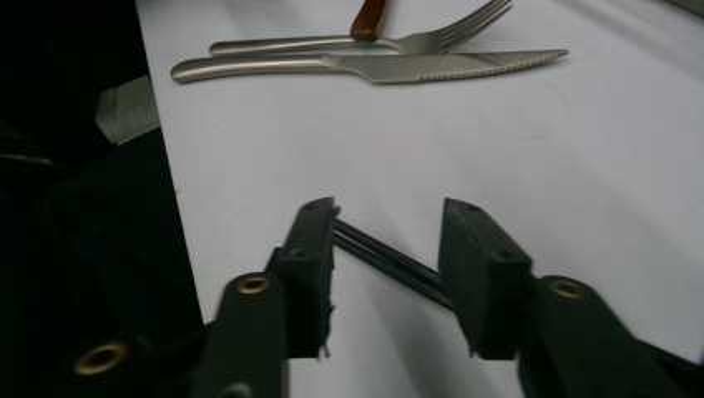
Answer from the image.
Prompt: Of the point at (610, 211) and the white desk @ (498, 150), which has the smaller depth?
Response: The point at (610, 211).

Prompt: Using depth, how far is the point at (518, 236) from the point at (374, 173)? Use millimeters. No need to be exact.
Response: 66 mm.

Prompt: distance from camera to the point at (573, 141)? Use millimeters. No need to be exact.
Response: 153 mm.

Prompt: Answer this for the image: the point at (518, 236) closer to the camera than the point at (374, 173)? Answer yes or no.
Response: Yes.

